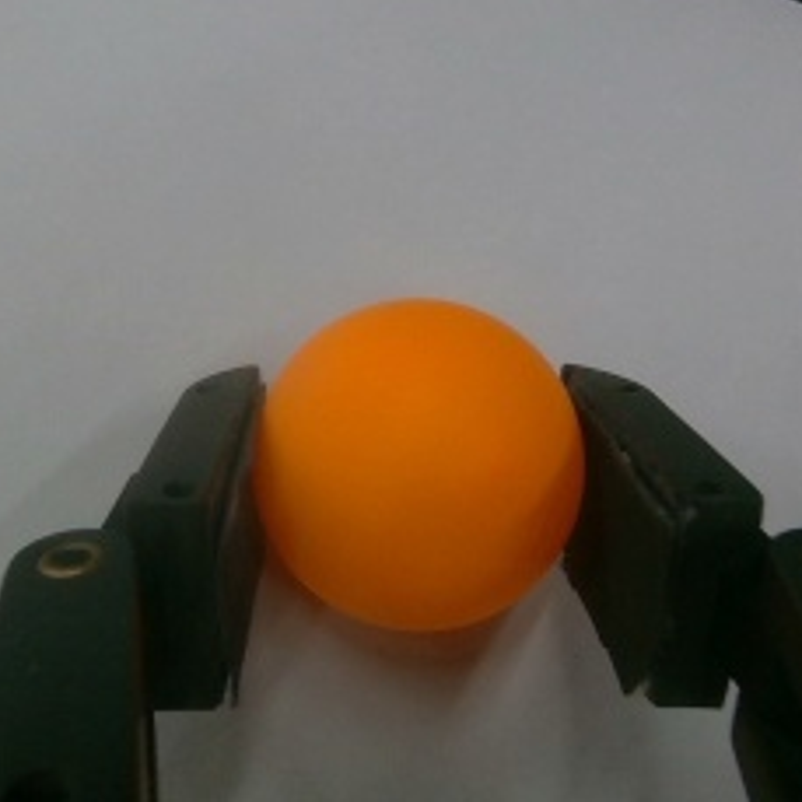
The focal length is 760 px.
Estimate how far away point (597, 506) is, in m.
0.083
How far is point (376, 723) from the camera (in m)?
0.095
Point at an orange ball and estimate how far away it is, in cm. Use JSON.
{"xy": [422, 443], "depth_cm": 7.3}
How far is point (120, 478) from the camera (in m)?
0.109
